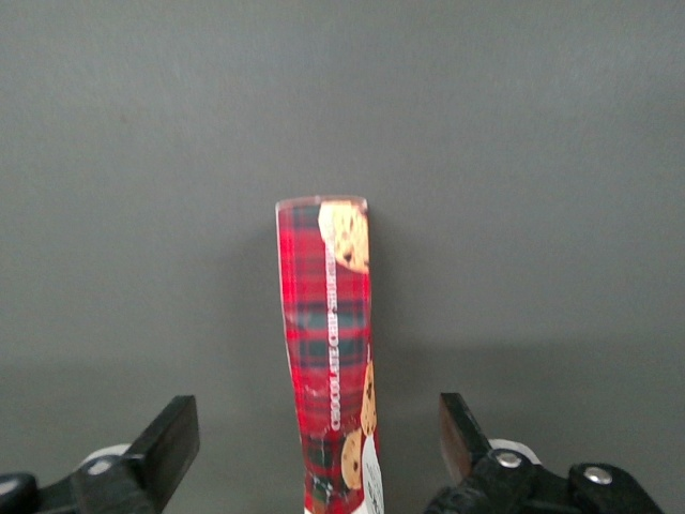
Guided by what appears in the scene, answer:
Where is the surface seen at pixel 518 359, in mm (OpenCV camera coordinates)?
(121, 68, 290)

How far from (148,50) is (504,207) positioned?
9.89 inches

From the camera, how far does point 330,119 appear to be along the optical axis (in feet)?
0.881

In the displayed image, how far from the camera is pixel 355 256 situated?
0.201m

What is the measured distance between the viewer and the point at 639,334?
0.956 feet

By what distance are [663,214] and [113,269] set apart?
373 mm

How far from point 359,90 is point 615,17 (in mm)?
173

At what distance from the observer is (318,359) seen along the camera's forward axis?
19.9 centimetres

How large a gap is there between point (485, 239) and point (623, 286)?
0.105m

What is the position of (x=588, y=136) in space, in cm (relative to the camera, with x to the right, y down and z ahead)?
(16.2, -8.4, 27.6)

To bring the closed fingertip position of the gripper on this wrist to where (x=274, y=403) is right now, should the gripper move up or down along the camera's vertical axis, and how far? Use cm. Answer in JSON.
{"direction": "down", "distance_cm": 4.4}

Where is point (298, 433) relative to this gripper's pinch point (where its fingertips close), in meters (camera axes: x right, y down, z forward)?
(-0.021, 0.067, 0.125)

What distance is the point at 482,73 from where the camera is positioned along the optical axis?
10.59 inches

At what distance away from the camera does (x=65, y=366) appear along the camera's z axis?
10.94 inches

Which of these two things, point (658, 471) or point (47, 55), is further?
point (658, 471)

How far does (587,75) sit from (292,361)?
261mm

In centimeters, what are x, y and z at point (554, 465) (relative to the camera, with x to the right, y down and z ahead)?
(15.2, 14.7, 29.9)

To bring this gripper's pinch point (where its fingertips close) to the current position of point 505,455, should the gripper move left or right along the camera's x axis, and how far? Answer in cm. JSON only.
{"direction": "right", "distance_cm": 5.2}

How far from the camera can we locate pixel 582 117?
0.274m

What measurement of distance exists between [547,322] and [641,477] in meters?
0.138

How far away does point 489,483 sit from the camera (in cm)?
9.4

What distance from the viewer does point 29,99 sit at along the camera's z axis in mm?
260

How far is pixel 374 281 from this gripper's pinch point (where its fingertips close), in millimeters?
127
